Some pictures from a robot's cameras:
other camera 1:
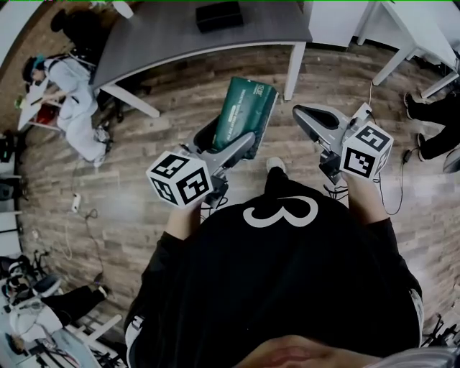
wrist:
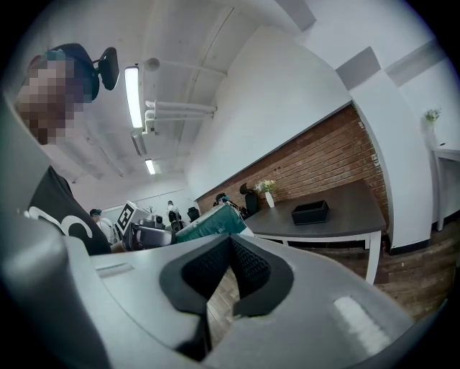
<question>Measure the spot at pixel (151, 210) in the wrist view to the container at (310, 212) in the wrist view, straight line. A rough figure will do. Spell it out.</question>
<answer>eighteen feet</answer>
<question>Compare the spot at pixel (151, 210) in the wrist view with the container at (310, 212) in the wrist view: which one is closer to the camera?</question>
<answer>the container at (310, 212) in the wrist view</answer>
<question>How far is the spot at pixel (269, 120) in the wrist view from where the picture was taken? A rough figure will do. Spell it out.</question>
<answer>four feet</answer>
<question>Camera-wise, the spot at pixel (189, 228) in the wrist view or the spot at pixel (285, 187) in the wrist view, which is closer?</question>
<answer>the spot at pixel (189, 228) in the wrist view</answer>
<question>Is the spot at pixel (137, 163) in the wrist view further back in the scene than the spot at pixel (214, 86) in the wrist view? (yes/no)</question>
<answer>yes</answer>
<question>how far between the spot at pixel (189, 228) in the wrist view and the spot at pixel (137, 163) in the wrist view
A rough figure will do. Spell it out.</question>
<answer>sixteen feet</answer>
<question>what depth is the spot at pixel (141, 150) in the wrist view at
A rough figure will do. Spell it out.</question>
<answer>eight feet</answer>
